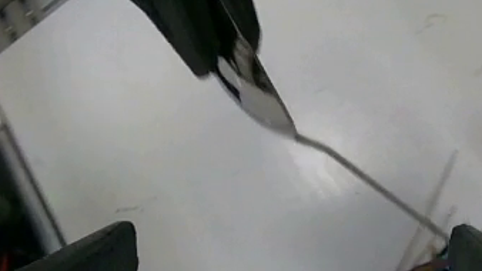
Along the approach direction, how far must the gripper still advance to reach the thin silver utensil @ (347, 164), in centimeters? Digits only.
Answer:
22.0
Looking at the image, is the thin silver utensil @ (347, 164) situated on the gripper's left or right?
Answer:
right
